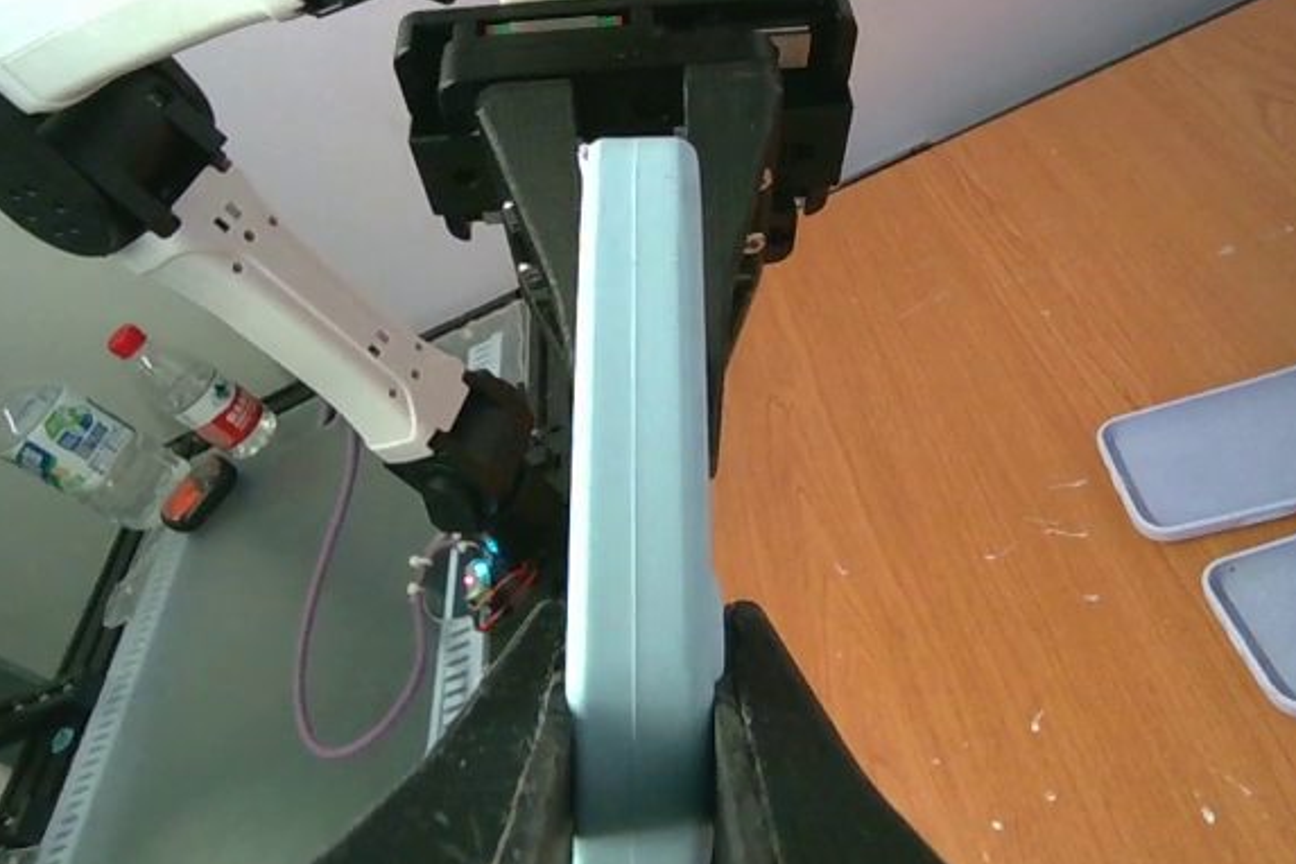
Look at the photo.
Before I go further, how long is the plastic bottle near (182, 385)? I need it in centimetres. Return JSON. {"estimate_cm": 18.0}
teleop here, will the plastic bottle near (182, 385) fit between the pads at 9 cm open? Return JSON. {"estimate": true}
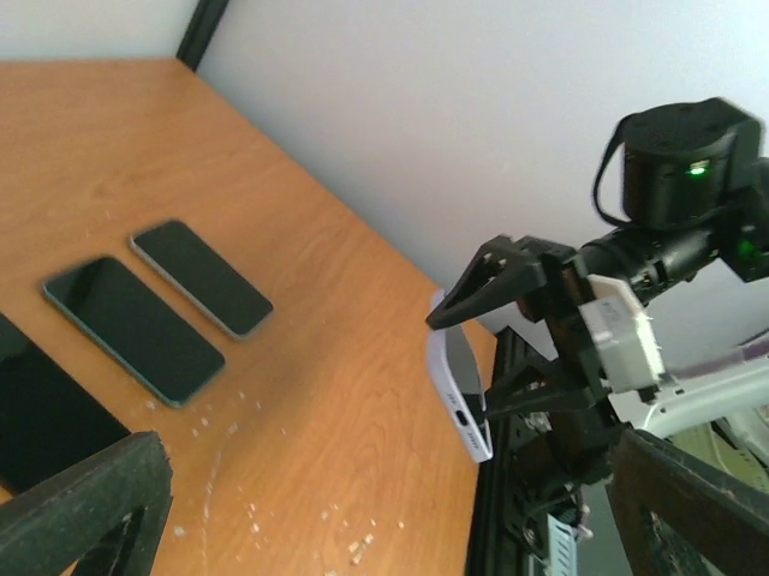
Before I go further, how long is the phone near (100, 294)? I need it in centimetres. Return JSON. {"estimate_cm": 14.5}
